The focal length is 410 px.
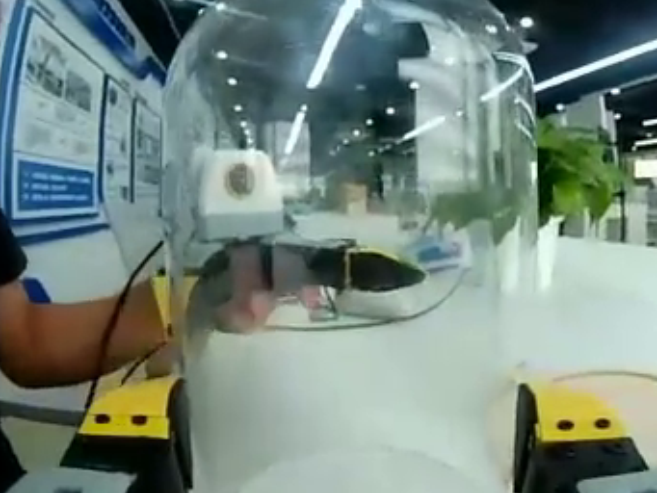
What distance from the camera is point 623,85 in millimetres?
3852

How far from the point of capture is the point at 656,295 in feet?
1.67

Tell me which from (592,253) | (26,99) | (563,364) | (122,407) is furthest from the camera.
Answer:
(26,99)

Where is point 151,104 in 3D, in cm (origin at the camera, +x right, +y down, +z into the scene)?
(-194.9, -147.0, 393.9)

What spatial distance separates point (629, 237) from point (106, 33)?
5076 mm

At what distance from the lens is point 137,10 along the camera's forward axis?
3.07 metres

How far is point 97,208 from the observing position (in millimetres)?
2692

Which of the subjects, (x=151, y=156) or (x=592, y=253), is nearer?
(x=592, y=253)

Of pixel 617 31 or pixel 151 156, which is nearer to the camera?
pixel 617 31

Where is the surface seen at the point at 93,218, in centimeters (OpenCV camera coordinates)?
(-171.0, -14.8, 261.6)

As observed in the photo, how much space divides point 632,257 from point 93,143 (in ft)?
10.24

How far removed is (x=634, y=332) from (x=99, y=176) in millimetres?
3186

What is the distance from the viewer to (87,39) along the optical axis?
85.83 inches

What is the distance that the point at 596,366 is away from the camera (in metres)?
0.33

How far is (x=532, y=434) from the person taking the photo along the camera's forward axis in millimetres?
78

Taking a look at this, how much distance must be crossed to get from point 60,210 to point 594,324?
8.527 feet

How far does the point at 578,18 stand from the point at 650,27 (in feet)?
2.78

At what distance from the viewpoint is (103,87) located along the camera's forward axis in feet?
8.56

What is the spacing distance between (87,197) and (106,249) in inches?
20.92

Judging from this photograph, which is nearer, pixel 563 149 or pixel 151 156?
pixel 563 149

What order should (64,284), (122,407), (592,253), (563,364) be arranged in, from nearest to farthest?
(122,407)
(563,364)
(592,253)
(64,284)

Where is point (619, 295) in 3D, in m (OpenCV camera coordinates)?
(0.479, 0.100, 0.553)

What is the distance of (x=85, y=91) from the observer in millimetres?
2304
